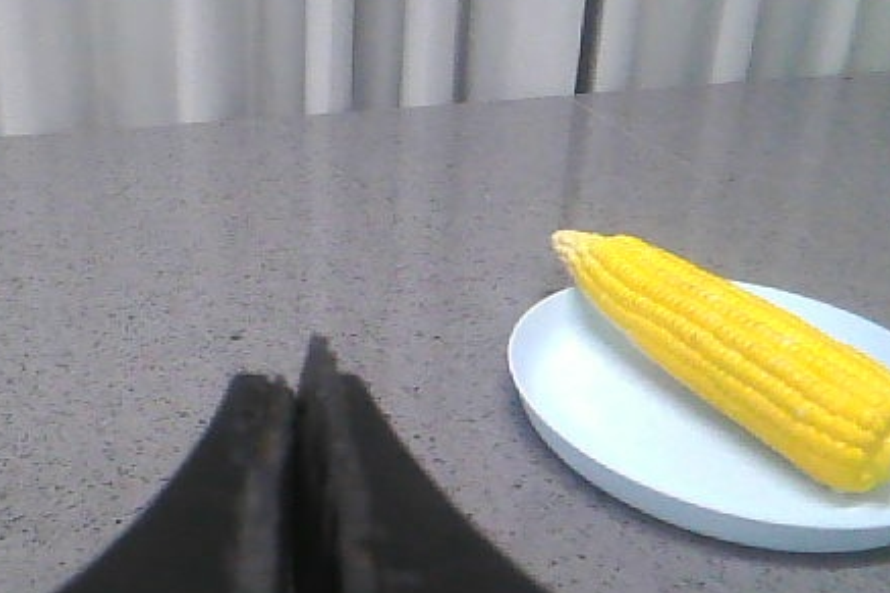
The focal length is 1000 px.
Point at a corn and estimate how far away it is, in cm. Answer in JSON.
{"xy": [817, 400], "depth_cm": 36.8}
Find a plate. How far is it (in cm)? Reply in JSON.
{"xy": [628, 426], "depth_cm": 41.0}
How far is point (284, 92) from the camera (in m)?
0.830
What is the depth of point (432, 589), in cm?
7.4
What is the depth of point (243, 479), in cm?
9.1
